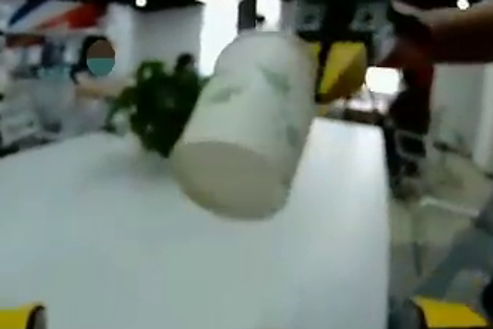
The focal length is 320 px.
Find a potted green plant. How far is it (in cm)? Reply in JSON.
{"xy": [157, 103], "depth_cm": 76.1}
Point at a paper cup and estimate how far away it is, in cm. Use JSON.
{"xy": [236, 154], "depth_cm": 12.5}
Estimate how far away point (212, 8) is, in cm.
532.6
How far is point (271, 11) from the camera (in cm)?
491.9
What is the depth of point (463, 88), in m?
3.67
